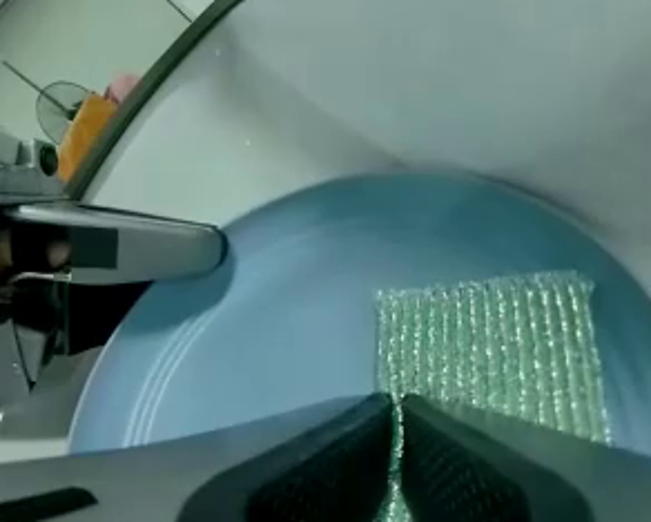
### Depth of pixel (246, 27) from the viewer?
0.182m

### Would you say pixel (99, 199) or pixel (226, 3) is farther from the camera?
pixel (99, 199)

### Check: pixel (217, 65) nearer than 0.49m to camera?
yes

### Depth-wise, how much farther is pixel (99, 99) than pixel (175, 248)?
1.041m

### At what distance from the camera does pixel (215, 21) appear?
0.204m

